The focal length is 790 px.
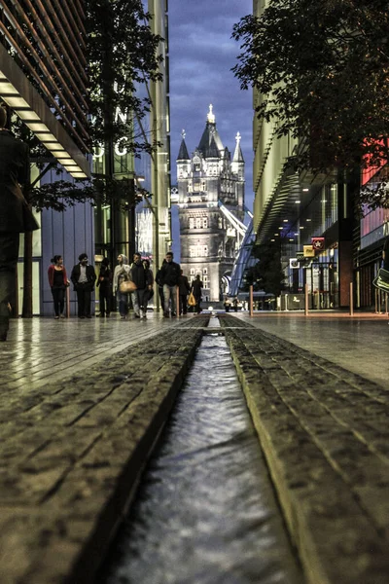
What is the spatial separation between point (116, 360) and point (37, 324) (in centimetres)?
1133

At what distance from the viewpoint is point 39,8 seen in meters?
11.7

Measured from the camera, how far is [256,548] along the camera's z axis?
5.11 ft

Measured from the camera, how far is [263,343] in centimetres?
687

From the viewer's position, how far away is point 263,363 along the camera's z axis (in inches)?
183

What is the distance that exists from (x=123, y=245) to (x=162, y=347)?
34206 mm

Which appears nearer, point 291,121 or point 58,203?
point 291,121

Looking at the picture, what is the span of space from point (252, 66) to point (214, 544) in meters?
15.2

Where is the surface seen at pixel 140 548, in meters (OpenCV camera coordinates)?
(-0.11, 0.52, 1.60)

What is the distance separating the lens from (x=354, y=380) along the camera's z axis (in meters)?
3.70

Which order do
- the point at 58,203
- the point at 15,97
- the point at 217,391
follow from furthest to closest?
the point at 58,203 → the point at 15,97 → the point at 217,391

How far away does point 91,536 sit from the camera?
1.33 metres

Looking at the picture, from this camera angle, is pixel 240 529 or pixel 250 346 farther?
pixel 250 346

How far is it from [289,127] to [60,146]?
17.8 ft

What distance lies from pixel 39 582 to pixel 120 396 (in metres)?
1.97

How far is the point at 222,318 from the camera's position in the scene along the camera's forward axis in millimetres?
18594

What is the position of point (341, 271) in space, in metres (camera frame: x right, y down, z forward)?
(7.93, -1.12, 42.56)

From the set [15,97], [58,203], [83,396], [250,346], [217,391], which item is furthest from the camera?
[58,203]

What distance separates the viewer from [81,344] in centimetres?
825

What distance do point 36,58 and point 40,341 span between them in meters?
4.84

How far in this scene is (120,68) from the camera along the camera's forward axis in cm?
2131

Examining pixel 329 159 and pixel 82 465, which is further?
pixel 329 159

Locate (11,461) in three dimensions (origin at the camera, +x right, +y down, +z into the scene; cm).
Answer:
(-44, 41, 190)
